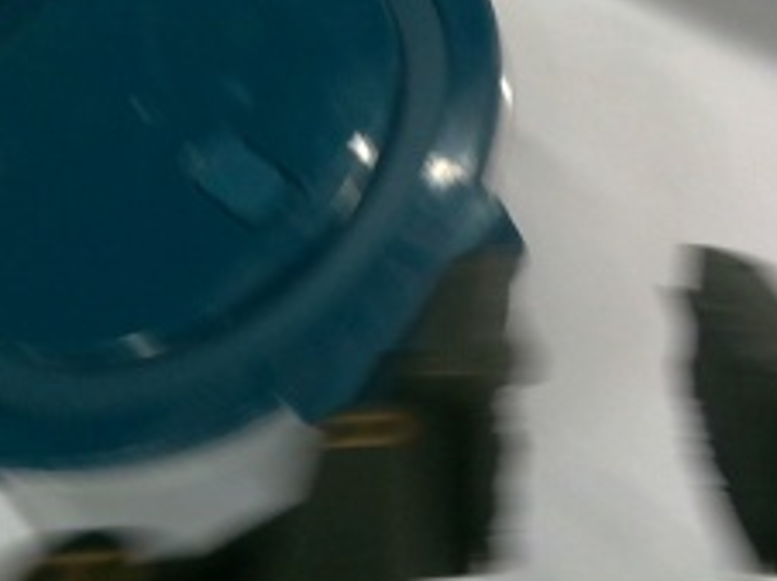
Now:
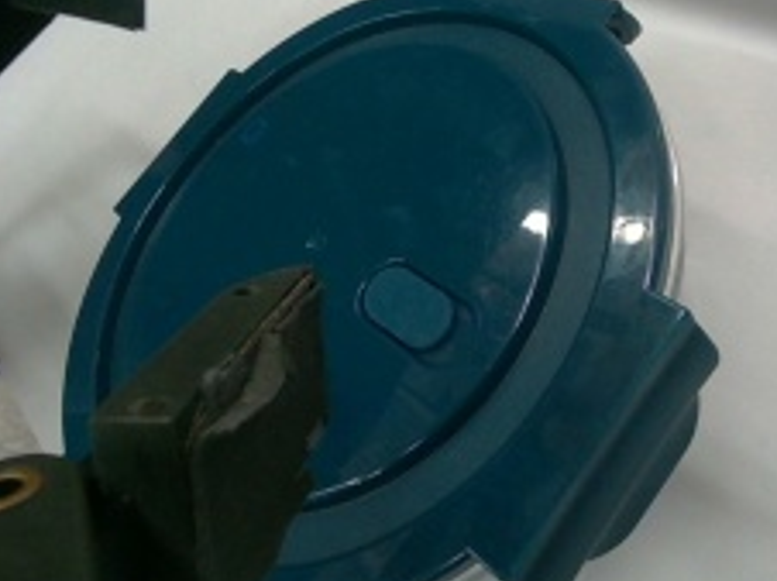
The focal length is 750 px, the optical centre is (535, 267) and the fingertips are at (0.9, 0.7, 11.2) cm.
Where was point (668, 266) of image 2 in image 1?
[489, 168]
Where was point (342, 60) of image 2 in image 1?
out of view
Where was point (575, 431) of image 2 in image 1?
[391, 305]
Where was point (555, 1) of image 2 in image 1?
out of view
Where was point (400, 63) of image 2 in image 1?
out of view
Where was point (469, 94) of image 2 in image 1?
out of view
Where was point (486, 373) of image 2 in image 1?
[309, 244]
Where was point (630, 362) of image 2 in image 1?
[446, 247]
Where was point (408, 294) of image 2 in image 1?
[235, 161]
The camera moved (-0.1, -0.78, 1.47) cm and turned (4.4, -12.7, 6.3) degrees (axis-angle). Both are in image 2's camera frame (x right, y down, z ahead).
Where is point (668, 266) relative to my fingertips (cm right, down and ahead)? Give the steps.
In image 1: (489, 168)
Lens distortion: small
Corrected for the turn = (489, 168) rotated by (-4.4, 12.7, -6.3) degrees = (648, 222)
Disparity in y = 222 - 266 = -44 px
Pixels from centre = 222 - 267 = -45 px
Depth = (focal length * move down - pixels from centre * move ahead) / disparity = (750 * (-0.78) - (-45) * 1.47) / (-44) = (-585 - (-66.15)) / (-44) = -518.85 / (-44) = 11.8 cm
Right of the camera = (x - centre x) * depth / focal length = (668 - 535) * 11.8 / 750 = 2.1 cm
Down from the camera = (y - centre y) * depth / focal length = (266 - 267) * 11.8 / 750 = 0.0 cm
From the fingertips = (right, down, depth) - fingertips = (2.1, 0.0, 11.8) - (0.9, 0.7, 11.2) = (1.2, -0.7, 0.6) cm
Between the fingers? maybe
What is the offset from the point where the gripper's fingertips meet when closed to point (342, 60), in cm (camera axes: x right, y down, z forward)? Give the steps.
In image 1: out of view, so can't triangulate
Depth ≈ 18.1 cm
Right of the camera = (x - centre x) * depth / focal length = (342 - 535) * 18.1 / 750 = -4.7 cm
Down from the camera = (y - centre y) * depth / focal length = (60 - 267) * 18.1 / 750 = -5.0 cm
From the fingertips = (right, down, depth) - fingertips = (-4.7, -5.0, 18.1) - (0.9, 0.7, 11.2) = (-5.6, -5.7, 6.9) cm
Between the fingers? no
